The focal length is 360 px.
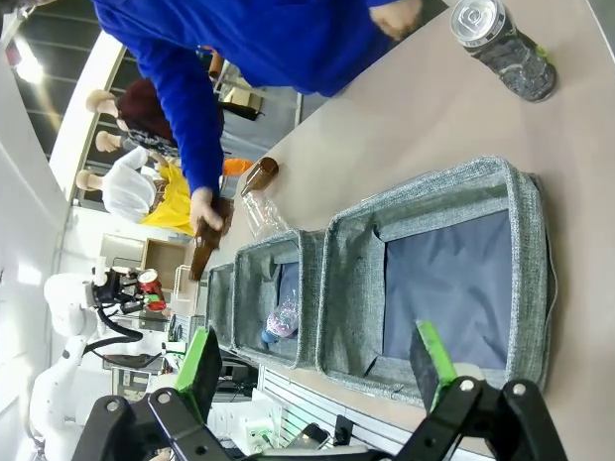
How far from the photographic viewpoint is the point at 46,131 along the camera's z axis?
4.08m

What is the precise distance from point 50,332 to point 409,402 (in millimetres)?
5540

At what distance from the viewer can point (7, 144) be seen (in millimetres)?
2348

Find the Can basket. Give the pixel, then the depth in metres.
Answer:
[424, 197], 0.374 metres

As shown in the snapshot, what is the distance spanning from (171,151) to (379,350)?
7.096 feet

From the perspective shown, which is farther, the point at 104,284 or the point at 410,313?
the point at 104,284

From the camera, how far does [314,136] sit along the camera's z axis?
30.81 inches

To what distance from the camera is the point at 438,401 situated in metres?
0.09

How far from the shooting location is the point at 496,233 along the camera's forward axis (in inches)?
13.45

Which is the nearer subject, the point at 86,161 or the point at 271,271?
the point at 271,271

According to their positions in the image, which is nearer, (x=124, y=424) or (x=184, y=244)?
(x=124, y=424)

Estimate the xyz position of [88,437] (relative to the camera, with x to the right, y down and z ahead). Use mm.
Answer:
(-56, 52, 69)

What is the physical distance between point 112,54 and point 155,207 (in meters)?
3.76

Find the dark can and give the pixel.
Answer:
(503, 49)

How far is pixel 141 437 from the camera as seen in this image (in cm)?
8.5

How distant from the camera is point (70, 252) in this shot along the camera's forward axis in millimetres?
4982

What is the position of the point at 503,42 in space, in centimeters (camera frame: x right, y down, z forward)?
(16.8, -16.3, 24.9)

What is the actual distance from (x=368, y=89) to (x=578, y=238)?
1.536ft

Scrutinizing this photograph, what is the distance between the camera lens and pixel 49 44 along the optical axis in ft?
12.74
